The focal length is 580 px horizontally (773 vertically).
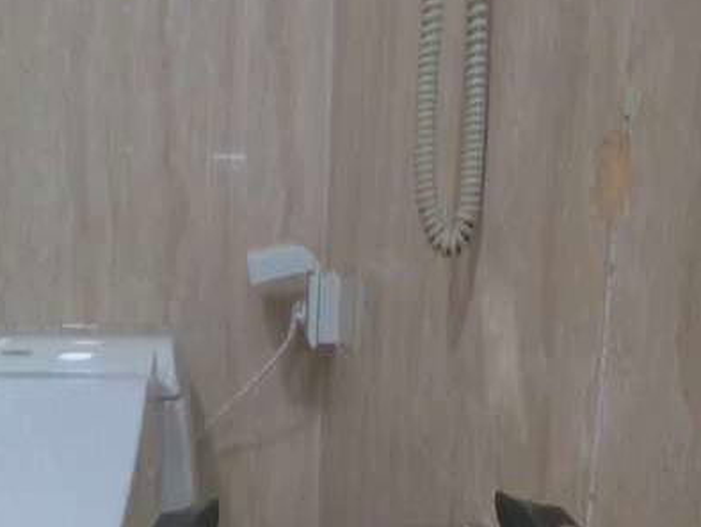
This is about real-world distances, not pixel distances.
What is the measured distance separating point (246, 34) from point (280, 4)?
2.35 inches

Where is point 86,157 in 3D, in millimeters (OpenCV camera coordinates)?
(-363, -107, 790)

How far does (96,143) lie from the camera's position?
794mm

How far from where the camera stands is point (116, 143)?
79.9cm

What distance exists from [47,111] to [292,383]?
437mm

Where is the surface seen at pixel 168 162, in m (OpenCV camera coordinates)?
(-0.256, -0.104, 0.813)

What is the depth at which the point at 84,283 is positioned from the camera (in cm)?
78.3

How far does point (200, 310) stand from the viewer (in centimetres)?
81.4

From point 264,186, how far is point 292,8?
0.647ft

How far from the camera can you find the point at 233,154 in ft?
2.73

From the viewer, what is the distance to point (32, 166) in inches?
30.51

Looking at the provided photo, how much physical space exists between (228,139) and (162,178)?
0.10m

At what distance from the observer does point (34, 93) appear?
780mm

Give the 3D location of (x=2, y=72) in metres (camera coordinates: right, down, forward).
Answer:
(-0.465, -0.190, 0.773)

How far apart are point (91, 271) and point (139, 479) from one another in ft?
1.11

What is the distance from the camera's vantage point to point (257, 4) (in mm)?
848

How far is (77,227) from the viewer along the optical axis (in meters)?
0.78

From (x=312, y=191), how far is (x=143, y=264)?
25.3 centimetres
